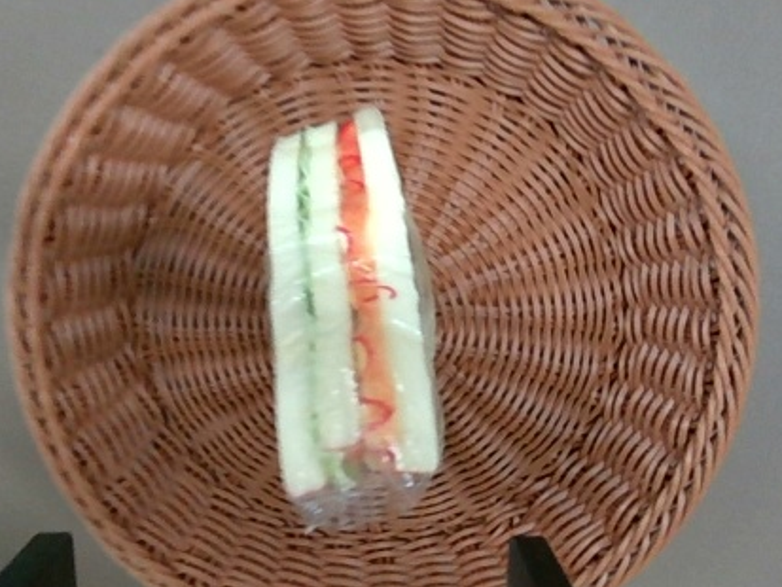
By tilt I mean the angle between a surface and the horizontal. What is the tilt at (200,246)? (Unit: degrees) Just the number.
10
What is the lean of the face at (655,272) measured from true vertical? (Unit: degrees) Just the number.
27
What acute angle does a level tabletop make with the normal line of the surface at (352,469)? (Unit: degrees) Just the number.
76
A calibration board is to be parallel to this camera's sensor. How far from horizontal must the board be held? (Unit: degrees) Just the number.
10
